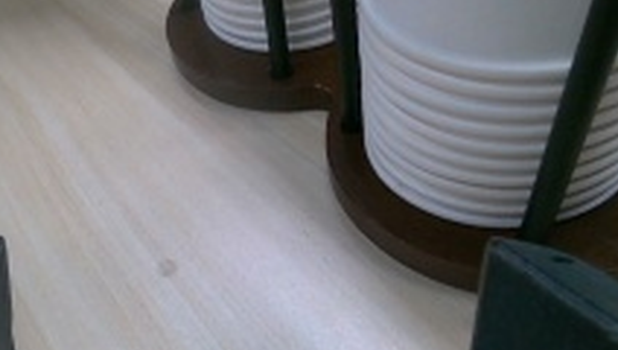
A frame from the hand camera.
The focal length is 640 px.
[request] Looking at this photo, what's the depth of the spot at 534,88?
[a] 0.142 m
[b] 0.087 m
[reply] [a]
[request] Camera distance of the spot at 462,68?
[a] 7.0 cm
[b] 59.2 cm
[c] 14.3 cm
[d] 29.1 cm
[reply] [c]
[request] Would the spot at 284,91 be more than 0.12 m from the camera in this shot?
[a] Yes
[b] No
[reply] [a]
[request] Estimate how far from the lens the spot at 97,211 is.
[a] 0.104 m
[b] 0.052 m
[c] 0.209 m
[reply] [c]
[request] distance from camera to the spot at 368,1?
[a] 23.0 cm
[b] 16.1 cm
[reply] [b]
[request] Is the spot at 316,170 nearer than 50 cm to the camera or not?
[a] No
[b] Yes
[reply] [b]
